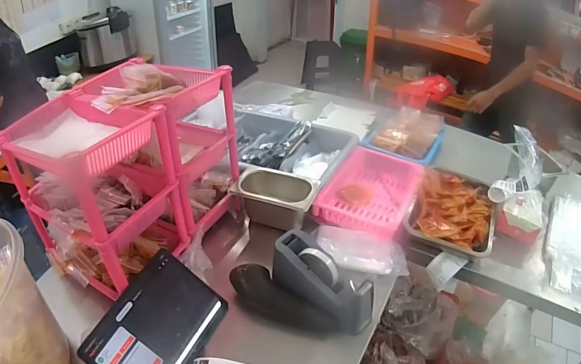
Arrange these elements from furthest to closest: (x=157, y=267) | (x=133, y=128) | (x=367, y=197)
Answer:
(x=367, y=197)
(x=157, y=267)
(x=133, y=128)

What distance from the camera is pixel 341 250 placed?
757mm

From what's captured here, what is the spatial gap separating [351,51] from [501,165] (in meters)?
2.159

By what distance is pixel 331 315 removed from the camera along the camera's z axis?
63.1cm

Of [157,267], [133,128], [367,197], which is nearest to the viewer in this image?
[133,128]

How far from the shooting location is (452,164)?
108.7cm

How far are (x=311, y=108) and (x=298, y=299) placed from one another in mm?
799

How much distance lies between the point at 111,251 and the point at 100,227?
50 millimetres

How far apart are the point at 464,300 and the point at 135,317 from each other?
3.980ft

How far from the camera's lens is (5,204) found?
4.927ft

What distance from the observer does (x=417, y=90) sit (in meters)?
2.225

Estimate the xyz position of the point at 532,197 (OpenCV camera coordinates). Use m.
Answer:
(0.586, 0.011, 0.805)

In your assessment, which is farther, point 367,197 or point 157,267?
point 367,197

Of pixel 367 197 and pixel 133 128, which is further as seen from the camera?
pixel 367 197

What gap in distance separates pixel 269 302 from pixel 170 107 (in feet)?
1.224

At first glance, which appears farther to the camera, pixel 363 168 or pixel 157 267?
pixel 363 168

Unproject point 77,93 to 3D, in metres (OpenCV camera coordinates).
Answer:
(-0.413, -0.193, 0.666)

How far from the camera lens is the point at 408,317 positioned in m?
1.221

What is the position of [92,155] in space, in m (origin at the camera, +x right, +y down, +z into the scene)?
(-0.266, -0.046, 0.474)

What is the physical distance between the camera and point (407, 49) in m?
2.822

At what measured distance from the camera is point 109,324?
526 millimetres

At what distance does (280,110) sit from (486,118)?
53.82 inches

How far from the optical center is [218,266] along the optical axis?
75.5cm
